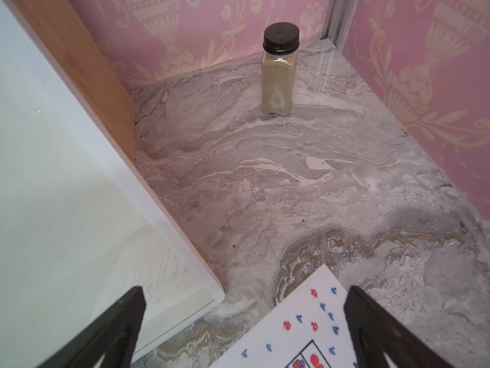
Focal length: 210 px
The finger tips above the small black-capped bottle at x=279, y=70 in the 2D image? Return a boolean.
False
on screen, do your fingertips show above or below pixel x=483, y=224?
Below
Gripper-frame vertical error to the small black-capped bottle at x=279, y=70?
Up by 8.8 centimeters
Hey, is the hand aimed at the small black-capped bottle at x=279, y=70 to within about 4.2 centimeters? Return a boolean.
False
